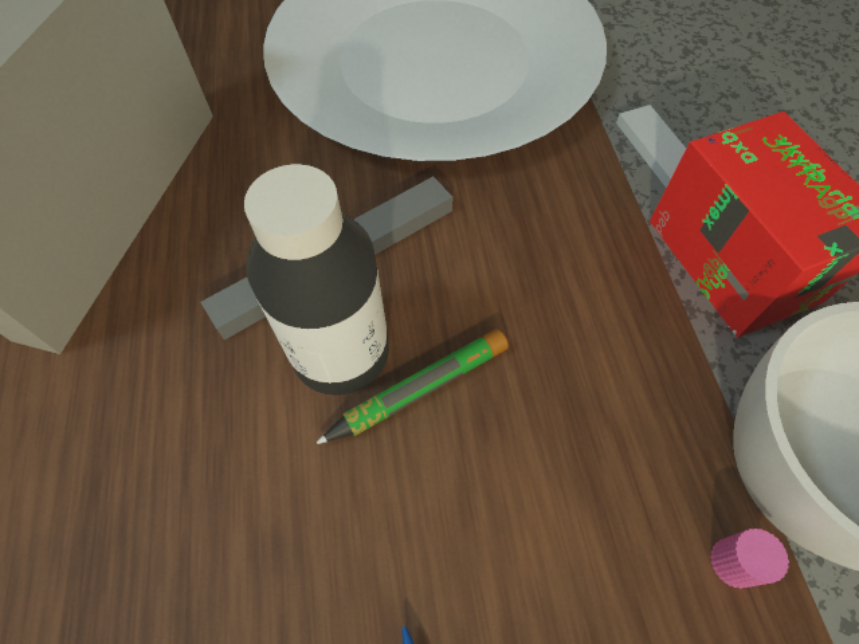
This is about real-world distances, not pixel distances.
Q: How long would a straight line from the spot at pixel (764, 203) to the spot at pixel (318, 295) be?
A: 194 millimeters.
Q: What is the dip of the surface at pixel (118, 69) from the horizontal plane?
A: 90 deg.
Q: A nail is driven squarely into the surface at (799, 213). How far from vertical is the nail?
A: 0 deg.
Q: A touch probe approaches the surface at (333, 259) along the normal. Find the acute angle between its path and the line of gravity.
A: 63 deg.
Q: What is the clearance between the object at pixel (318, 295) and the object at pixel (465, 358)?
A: 9 millimeters.
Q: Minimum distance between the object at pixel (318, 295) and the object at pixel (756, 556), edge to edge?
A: 161 millimeters.
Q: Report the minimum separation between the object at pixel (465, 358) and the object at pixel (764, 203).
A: 107 millimeters.
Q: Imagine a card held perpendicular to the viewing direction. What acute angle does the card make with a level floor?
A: 29 deg.
